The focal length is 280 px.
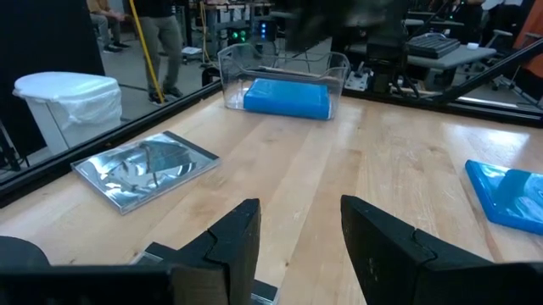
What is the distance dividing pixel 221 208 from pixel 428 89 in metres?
0.773

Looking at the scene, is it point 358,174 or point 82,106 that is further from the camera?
point 82,106

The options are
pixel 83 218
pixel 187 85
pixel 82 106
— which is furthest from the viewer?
pixel 187 85

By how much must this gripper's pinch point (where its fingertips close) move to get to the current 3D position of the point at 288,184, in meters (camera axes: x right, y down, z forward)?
(0.008, 0.018, 0.243)

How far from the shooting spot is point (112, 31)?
4.418 metres

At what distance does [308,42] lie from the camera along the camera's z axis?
37.5cm

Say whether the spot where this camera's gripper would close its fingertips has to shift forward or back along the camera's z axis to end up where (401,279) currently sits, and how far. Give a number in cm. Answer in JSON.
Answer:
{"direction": "back", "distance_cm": 4.5}

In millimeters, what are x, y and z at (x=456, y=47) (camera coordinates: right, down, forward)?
(720, -429, 1073)

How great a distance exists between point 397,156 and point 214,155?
28.8cm

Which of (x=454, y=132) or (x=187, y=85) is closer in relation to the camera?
(x=454, y=132)

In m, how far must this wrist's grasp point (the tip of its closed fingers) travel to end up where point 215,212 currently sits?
0.204

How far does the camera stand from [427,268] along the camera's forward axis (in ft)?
0.182

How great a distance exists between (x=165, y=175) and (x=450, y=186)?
1.242 ft

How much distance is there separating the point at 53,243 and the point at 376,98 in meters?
0.663

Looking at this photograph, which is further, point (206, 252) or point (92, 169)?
point (92, 169)

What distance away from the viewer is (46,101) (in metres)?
1.208

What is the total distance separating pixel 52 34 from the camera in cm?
162.8

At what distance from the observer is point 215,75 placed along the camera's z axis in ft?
2.310

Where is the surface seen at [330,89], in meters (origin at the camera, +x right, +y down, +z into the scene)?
(0.124, -0.145, 0.601)

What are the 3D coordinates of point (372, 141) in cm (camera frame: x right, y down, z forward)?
(17.1, -2.4, 47.8)

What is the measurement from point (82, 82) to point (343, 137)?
1.318 metres

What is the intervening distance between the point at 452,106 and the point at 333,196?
48.4 cm

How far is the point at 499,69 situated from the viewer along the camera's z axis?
1.957 ft

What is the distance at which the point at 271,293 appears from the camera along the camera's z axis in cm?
21.2

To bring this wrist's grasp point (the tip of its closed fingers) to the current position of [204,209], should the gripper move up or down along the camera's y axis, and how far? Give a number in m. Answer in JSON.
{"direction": "down", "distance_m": 0.040}

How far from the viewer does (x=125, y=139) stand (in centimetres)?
42.2

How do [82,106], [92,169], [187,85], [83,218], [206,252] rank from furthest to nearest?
[187,85] → [82,106] → [92,169] → [83,218] → [206,252]
